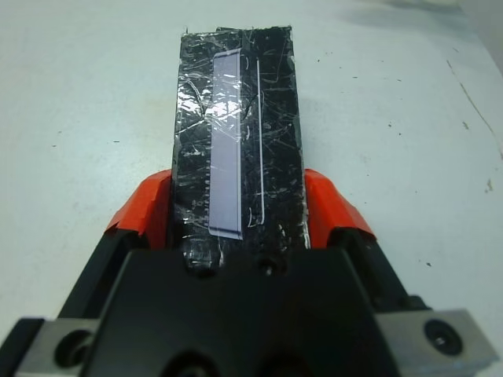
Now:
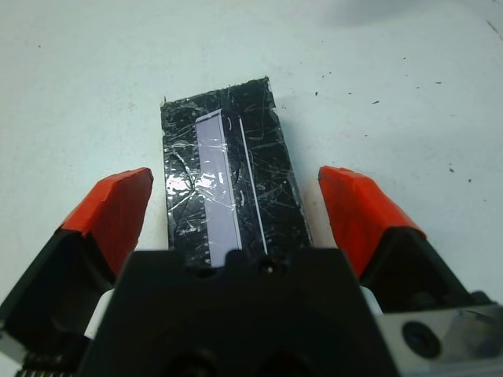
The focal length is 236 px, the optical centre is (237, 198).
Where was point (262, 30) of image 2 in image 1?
[297, 14]
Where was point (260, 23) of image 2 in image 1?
[296, 11]
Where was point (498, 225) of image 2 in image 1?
[398, 151]
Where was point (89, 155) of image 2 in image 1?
[154, 39]
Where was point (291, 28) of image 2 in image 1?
[315, 20]
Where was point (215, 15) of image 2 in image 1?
out of view
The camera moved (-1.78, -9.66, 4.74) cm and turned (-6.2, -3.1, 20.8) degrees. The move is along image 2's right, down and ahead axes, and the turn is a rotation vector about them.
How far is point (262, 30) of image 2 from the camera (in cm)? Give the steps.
Match in image 1: (297, 14)
Lens distortion: small
With the camera's turn undone = (297, 14) rotated by (6.2, 3.1, -20.8) degrees = (235, -46)
Parallax in y = -46 − 30 = -76 px
Pixels from centre = -46 − 198 = -244 px
Depth = (focal length × move down − pixels from centre × move ahead) ÷ parallax = (236 × (-9.66) − (-244) × 4.74) ÷ (-76) = (-2279.76 − (-1156.56)) ÷ (-76) = -1123.2 ÷ (-76) = 14.8 cm
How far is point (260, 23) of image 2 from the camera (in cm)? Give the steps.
Match in image 1: (296, 11)
Lens distortion: small
With the camera's turn undone = (296, 11) rotated by (6.2, 3.1, -20.8) degrees = (233, -49)
Parallax in y = -49 − 23 = -72 px
Pixels from centre = -49 − 198 = -247 px
Depth = (focal length × move down − pixels from centre × move ahead) ÷ parallax = (236 × (-9.66) − (-247) × 4.74) ÷ (-72) = (-2279.76 − (-1170.78)) ÷ (-72) = -1108.98 ÷ (-72) = 15.4 cm
